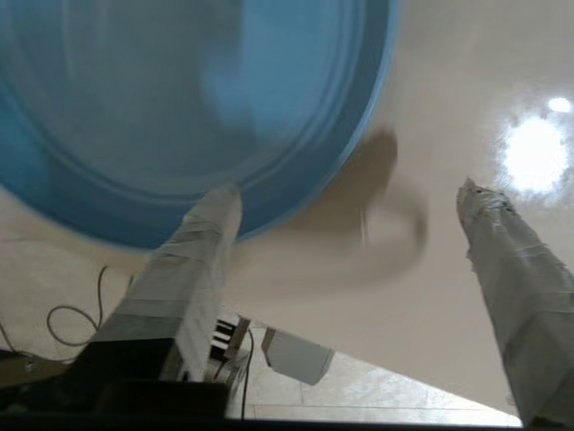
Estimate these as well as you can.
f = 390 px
point (493, 169) ↔ the blue plate @ (147, 108) distance (metres)	0.150
nearer of point (369, 77) and point (397, 188)	point (369, 77)
point (391, 137) distance to camera (metres)	0.155
estimated depth of the blue plate @ (147, 108) (metres)	0.174
